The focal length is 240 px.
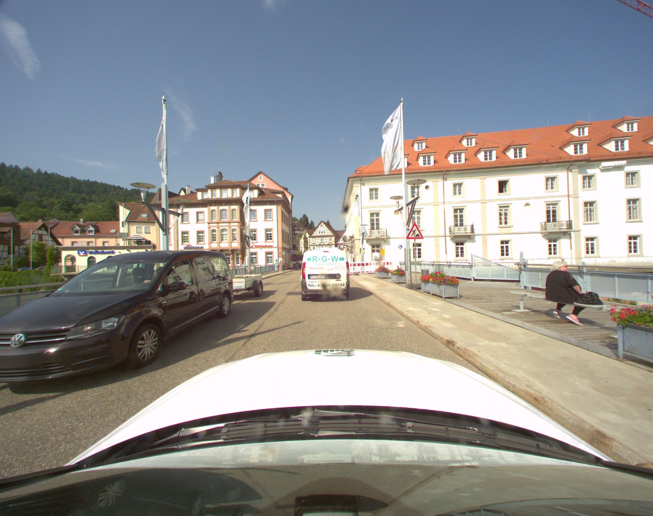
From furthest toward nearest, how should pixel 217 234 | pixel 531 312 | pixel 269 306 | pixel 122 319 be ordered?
pixel 217 234
pixel 269 306
pixel 531 312
pixel 122 319

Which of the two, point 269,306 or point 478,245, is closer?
point 269,306

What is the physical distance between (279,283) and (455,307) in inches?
439

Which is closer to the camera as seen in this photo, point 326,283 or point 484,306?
point 484,306

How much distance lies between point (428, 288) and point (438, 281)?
982 mm

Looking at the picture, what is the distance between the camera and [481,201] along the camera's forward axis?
25.9 m

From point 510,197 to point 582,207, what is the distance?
6986 mm

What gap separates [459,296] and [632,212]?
30784mm

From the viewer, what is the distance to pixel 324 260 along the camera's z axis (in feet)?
27.7

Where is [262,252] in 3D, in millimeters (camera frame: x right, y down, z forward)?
(-10462, -594, 37102)

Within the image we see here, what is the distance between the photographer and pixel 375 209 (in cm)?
2753

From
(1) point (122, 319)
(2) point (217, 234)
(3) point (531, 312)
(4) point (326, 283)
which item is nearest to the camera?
(1) point (122, 319)

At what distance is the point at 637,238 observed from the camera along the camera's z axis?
24440mm

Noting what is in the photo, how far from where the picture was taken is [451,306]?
6790 millimetres

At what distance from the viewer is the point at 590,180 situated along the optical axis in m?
25.0

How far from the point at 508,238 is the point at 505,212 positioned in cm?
278

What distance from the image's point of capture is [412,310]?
651 centimetres

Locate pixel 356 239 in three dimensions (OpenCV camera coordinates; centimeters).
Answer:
(292, -195, 2771)

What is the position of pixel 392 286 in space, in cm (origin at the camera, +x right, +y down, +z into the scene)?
(301, 143, 1195)

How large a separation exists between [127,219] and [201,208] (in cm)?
2284

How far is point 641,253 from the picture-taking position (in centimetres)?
2408

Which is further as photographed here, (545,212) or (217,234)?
(217,234)

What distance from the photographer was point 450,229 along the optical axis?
1036 inches
